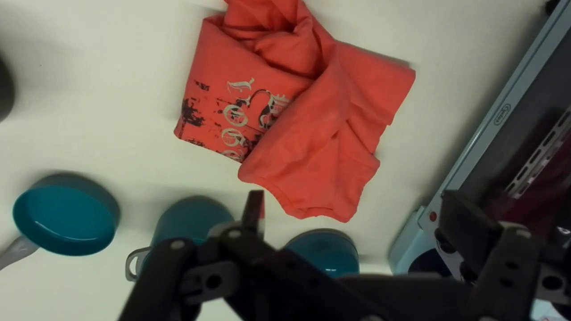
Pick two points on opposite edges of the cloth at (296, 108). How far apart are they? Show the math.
True span: about 23.8 cm
Edge pixels: (197, 46), (374, 157)
Apparent span = sqrt((374 - 197)^2 + (157 - 46)^2) = 209 px
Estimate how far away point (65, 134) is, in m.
0.369
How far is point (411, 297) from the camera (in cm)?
8.8
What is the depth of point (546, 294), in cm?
11.3
